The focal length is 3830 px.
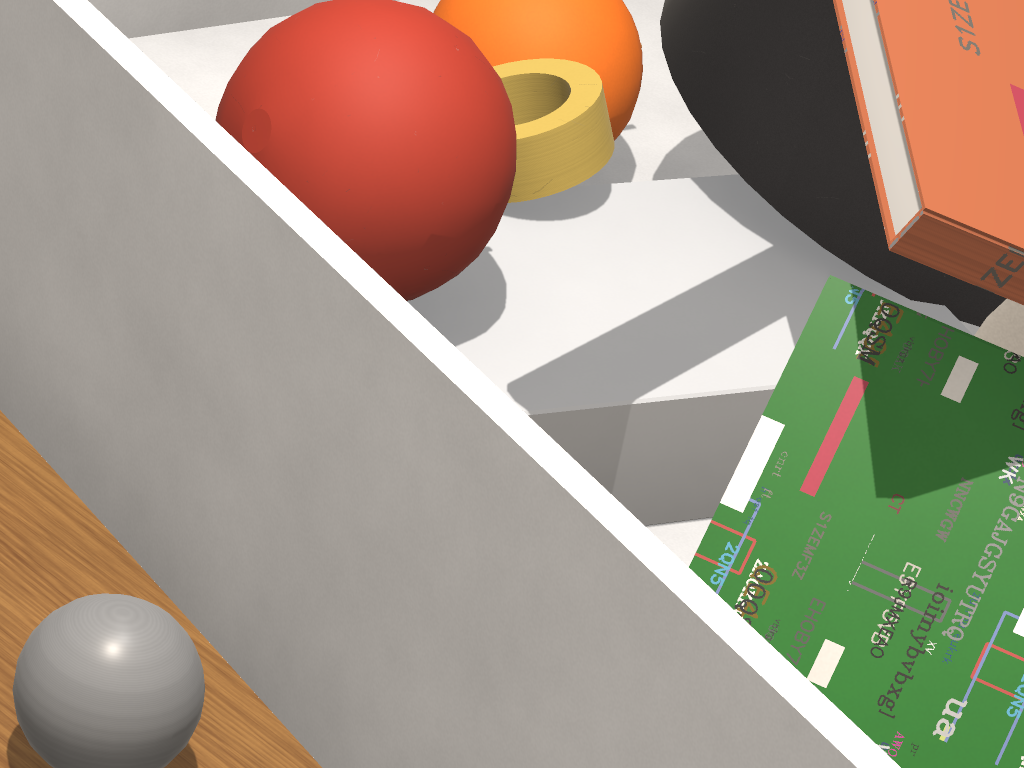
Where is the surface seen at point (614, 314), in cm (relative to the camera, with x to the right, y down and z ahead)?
(2.7, -1.9, 102.4)

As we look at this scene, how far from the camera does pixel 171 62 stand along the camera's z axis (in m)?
1.182

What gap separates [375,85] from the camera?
952 millimetres

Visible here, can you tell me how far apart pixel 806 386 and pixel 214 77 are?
0.327m

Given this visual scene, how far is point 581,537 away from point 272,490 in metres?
0.121

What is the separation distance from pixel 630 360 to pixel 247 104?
4.86 inches

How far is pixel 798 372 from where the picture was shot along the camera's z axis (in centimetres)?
91.3

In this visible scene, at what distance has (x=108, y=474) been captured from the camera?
3.177 ft

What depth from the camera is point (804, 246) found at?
107.7cm

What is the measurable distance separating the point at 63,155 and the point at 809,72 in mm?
214

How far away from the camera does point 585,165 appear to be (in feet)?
3.460

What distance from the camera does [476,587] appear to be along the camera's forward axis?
844 millimetres

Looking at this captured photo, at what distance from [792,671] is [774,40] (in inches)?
12.63

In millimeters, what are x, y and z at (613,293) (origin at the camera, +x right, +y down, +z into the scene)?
(27, -24, 1034)

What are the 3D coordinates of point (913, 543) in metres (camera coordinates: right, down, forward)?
(0.094, 0.037, 0.899)

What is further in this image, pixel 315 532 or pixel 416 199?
pixel 416 199

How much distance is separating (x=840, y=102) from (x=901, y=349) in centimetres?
14.7

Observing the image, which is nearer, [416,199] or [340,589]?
[340,589]

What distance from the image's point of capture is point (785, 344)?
3.377 feet

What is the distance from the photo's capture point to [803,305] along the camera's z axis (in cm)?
104.9
